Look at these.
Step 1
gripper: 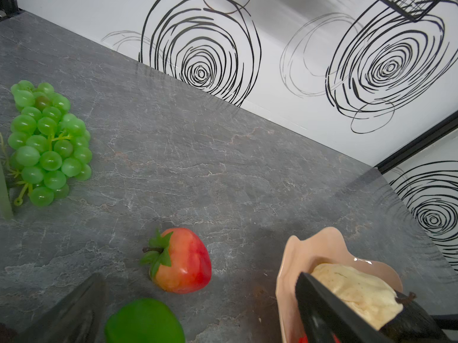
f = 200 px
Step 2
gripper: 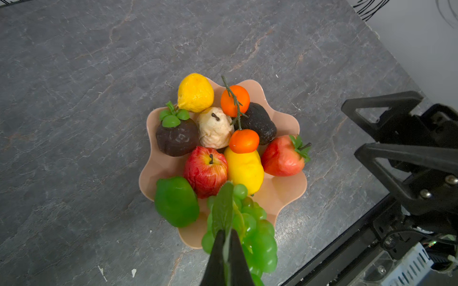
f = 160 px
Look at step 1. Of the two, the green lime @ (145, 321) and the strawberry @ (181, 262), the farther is the strawberry.
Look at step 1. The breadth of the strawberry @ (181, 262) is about 6.0 cm.
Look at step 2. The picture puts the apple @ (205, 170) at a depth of 21.6 cm.
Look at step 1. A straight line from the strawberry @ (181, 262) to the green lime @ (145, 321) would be 5.0 cm long.
